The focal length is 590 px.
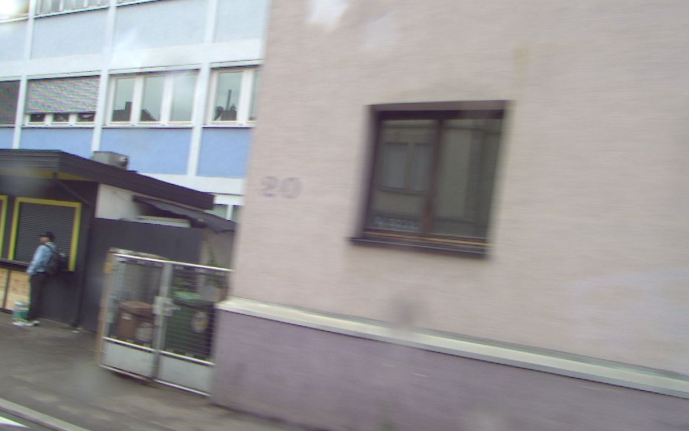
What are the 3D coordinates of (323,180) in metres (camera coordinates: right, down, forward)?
(-0.23, -0.34, 6.21)

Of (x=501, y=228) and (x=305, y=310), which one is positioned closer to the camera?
(x=501, y=228)

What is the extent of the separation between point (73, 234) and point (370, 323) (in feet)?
23.8

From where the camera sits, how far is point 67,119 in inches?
696

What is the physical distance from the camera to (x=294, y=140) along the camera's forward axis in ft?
21.1

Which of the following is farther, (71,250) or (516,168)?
(71,250)

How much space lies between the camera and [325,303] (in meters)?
5.99

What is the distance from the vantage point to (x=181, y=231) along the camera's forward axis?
9.65 metres

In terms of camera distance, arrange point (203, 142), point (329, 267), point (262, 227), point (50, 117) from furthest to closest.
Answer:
point (50, 117) > point (203, 142) > point (262, 227) > point (329, 267)

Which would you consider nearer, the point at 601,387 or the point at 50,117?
the point at 601,387

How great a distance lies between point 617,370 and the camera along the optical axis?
482 centimetres

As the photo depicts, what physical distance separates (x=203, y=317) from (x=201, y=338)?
0.30 metres

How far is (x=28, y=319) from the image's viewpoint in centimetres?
988

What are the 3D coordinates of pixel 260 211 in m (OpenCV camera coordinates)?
(-0.93, -0.04, 6.49)

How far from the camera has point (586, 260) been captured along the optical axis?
5.05m

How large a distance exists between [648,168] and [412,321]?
2289 mm

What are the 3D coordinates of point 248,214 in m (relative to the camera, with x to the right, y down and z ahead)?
(-1.07, -0.01, 6.55)

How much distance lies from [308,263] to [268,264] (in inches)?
19.6

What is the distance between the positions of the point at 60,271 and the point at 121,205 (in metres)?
1.71

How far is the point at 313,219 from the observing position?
6.20 m

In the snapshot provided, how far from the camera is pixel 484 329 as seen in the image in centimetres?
527

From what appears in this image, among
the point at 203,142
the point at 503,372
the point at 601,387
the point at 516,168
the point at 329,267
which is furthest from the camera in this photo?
the point at 203,142

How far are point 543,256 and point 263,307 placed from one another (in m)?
2.87
